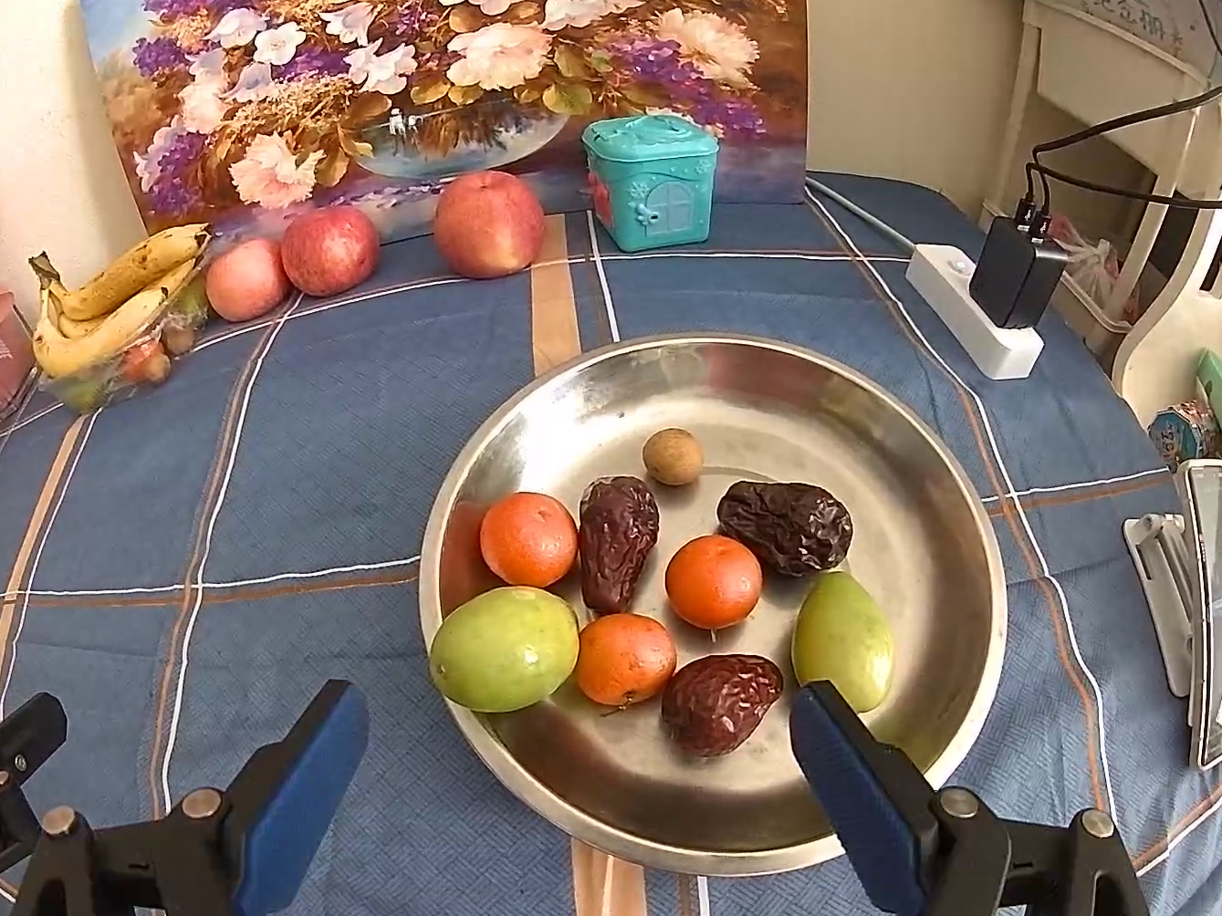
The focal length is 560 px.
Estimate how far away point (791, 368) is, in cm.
25.2
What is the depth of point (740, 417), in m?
0.27
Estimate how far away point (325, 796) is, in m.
0.09
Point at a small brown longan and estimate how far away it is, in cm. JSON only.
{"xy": [672, 456], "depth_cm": 24.1}
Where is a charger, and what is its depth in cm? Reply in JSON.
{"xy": [1015, 273], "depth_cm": 22.9}
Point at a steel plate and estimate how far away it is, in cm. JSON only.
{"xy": [897, 515], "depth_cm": 22.8}
